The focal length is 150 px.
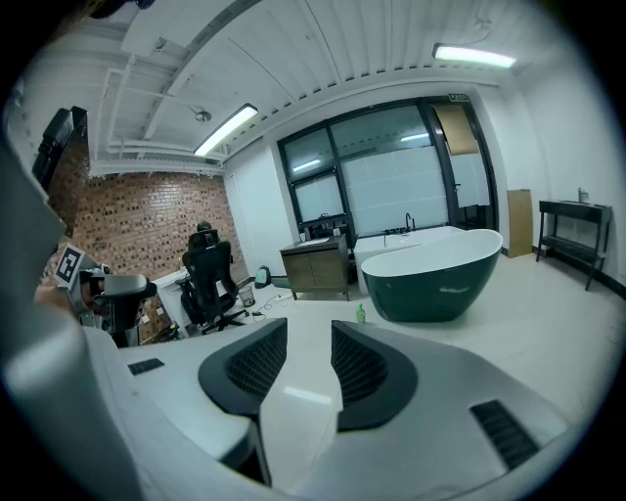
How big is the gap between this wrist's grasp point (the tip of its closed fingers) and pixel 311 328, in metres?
1.450

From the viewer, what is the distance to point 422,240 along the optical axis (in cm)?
164.0

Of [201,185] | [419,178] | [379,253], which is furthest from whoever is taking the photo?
[201,185]

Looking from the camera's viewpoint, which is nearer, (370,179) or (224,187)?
(370,179)

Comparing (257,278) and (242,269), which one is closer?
(257,278)

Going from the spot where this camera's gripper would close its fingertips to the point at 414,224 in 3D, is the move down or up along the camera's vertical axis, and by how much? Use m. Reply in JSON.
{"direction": "up", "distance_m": 0.435}

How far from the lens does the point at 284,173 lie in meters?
2.369

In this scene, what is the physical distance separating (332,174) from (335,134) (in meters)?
0.683

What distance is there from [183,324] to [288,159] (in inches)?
118.30

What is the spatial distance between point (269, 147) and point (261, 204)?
0.962m

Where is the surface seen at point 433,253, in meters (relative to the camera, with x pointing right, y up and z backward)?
(1.222, -0.027, -1.217)

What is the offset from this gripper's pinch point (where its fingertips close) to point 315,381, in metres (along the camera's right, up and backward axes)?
(0.041, -0.827, -0.705)

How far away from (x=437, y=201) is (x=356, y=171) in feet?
4.265

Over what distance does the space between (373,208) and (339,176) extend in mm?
711

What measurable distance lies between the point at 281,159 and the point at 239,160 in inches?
32.87

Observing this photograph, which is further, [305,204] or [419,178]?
[305,204]

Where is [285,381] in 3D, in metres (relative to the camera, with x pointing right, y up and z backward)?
(-0.180, -0.925, -0.844)

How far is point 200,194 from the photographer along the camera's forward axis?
221.1cm

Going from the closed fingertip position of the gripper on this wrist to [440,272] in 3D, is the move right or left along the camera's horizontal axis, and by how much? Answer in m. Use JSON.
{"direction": "right", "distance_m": 0.865}

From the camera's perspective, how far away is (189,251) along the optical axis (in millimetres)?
1036

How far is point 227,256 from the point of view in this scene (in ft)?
4.655

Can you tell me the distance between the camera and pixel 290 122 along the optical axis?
1847 millimetres

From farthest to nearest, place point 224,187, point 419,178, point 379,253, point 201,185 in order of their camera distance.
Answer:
point 224,187
point 201,185
point 419,178
point 379,253

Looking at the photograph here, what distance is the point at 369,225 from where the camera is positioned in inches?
87.66

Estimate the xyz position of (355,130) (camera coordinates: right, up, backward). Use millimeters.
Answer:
(697, 1867, -1861)

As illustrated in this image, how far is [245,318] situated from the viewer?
1738mm

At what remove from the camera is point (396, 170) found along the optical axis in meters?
1.824
